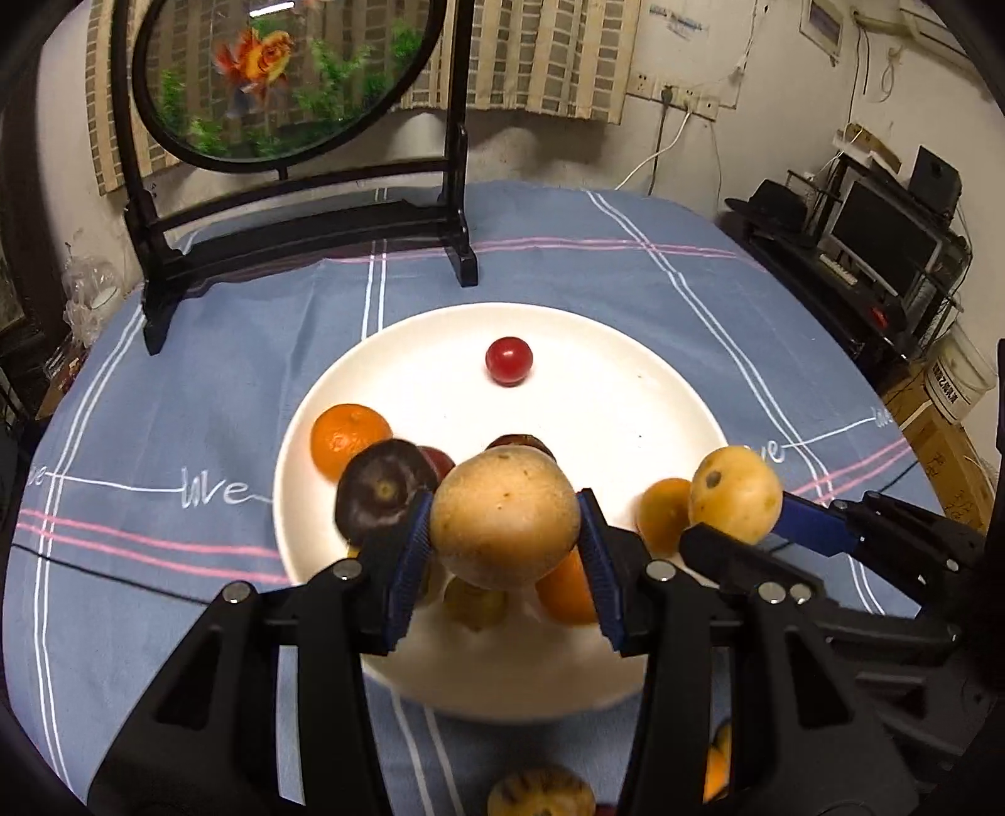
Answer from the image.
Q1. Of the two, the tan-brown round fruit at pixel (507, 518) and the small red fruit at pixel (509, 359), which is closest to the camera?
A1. the tan-brown round fruit

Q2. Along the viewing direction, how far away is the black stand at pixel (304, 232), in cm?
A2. 32.6 cm

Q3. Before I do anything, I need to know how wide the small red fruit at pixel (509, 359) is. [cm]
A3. 3.1 cm

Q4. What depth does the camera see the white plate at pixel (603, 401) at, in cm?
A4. 25.7 cm

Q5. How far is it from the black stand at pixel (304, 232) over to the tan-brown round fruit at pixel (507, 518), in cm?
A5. 36.3 cm

